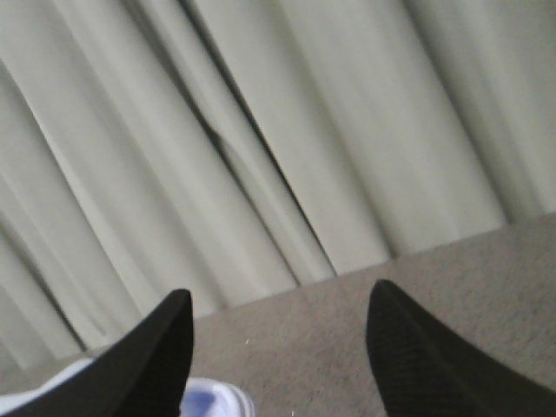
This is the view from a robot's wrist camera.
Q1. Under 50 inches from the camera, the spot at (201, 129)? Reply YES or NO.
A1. YES

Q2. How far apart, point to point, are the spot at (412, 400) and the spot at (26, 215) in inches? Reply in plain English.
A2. Estimated: 38.7 inches.

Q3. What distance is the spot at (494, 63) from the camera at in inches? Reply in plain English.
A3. Estimated at 20.3 inches.

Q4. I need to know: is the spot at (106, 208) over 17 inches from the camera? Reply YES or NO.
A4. YES

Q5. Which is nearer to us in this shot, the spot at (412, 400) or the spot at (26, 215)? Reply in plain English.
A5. The spot at (412, 400) is the nearer one.

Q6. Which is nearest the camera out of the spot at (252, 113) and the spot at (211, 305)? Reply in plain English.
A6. The spot at (252, 113), by the look of it.

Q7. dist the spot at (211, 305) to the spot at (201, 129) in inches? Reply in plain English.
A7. They're about 13.5 inches apart.

